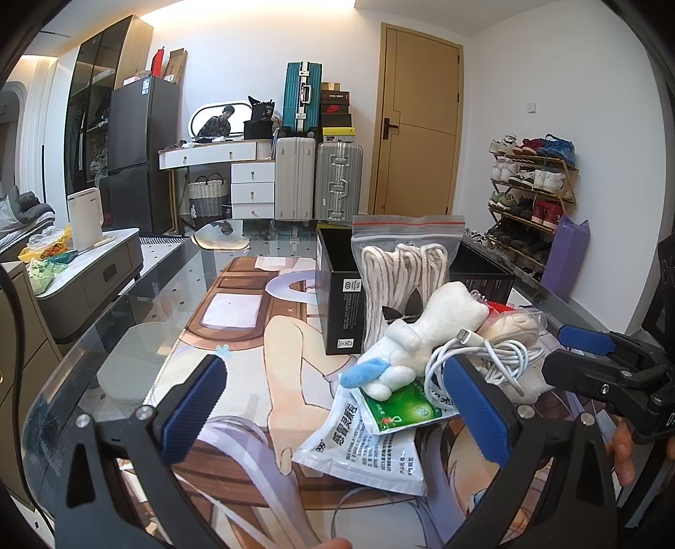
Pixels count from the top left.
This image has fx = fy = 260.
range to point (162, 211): 6.1ft.
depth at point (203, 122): 5.9ft.
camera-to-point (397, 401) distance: 0.4ft.
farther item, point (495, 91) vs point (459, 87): Point (459, 87).
